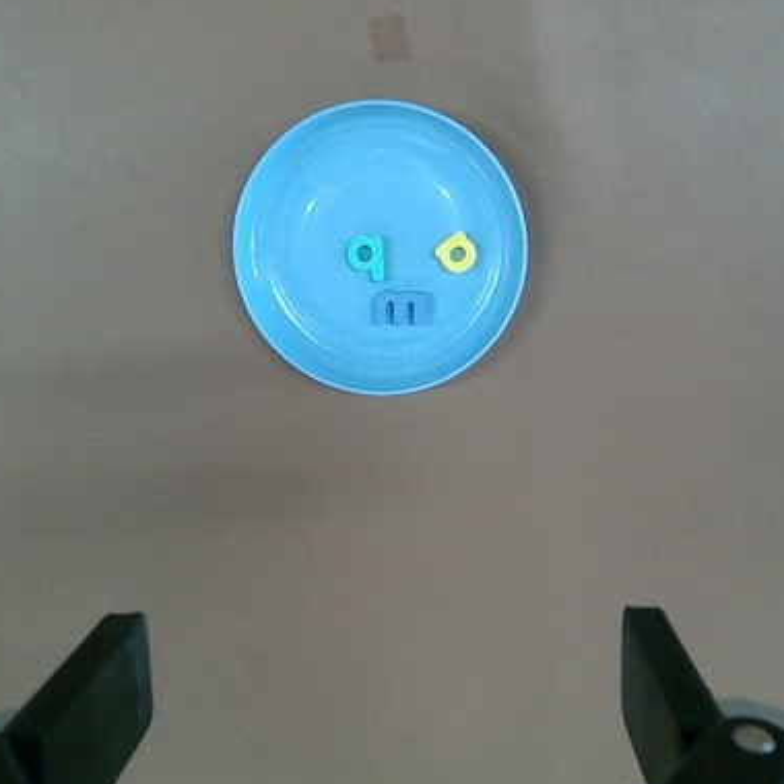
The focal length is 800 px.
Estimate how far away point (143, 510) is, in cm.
59.6
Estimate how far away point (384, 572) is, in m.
0.599
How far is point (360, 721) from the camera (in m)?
0.620
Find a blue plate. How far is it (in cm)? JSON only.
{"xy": [380, 242], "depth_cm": 55.2}
